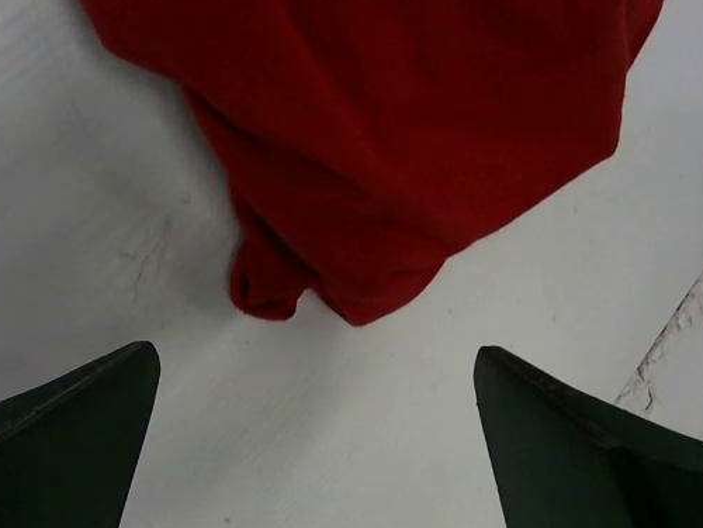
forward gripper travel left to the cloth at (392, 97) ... 7.4 centimetres
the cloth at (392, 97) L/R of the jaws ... right
